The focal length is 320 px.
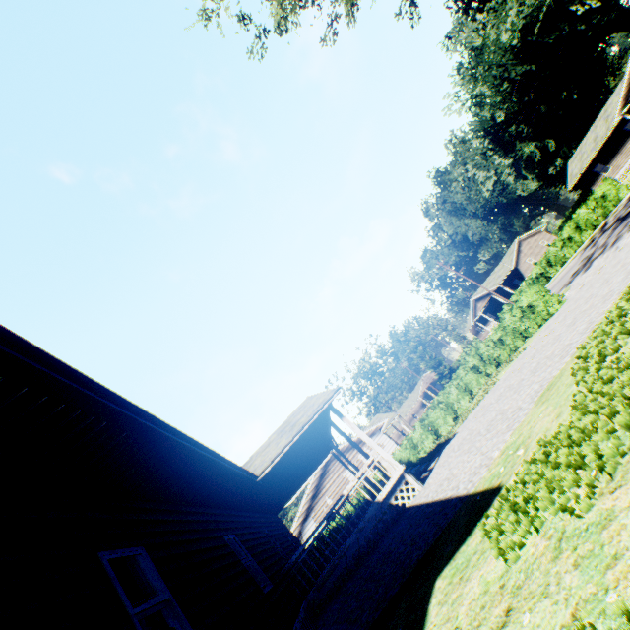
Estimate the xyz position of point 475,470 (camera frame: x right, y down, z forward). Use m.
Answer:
(3.34, 3.21, 6.53)

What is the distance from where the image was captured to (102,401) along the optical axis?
3537mm

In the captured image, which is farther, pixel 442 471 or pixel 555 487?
pixel 442 471

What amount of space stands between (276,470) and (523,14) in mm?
60941

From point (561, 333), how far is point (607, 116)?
43.1 m

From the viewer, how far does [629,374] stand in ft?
10.4

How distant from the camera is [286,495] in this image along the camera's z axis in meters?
17.8

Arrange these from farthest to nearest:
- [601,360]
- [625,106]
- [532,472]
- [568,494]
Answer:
[625,106]
[601,360]
[532,472]
[568,494]

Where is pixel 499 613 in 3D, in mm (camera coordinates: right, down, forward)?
(1503, 2432, 2564)

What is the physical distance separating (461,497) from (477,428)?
207 inches

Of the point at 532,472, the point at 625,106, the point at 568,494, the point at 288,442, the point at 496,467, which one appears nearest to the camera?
the point at 568,494

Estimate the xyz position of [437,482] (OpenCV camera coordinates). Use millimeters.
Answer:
(3541, 4849, 9102)

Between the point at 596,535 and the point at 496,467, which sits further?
the point at 496,467

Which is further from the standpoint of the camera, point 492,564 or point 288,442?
point 288,442

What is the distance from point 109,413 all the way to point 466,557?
461cm

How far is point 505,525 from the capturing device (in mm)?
3465

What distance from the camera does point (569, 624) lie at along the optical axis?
1.94 meters

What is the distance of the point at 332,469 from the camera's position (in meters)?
25.8

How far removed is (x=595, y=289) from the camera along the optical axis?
12.1 meters

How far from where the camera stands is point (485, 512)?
4.25 meters

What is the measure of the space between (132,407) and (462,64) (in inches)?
3397

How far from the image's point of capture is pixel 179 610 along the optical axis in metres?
4.15

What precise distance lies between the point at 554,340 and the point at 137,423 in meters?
12.8
